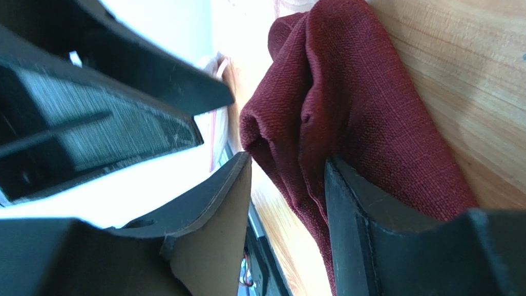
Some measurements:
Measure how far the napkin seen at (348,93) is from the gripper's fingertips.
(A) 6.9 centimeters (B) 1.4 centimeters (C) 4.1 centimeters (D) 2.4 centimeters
C
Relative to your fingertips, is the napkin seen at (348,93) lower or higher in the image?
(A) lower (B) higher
B
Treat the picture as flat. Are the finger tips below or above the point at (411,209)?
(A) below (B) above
B
